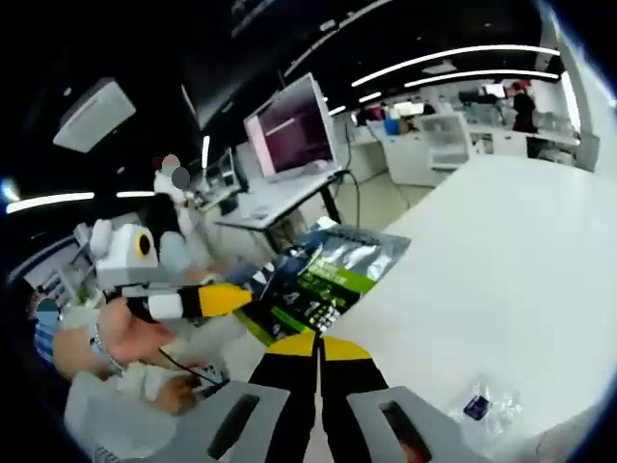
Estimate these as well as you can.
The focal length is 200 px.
From the viewpoint of this photo, the spot at (379, 184) is 319.3 cm away.
From the camera's viewpoint, the closer of the spot at (224, 104) and the spot at (325, 300) is the spot at (325, 300).
The spot at (447, 274) appears at a camera distance of 25.0 cm.
In this photo, of the spot at (308, 320) and the spot at (392, 322), the more distant one is the spot at (392, 322).
The real-world distance between the spot at (392, 322) and the spot at (308, 320) is approximately 12.8 cm.
The camera depth at the spot at (481, 223) is 30.6 cm.
Measured point to point, the spot at (379, 184) and the spot at (325, 300) are 332.4 cm apart.
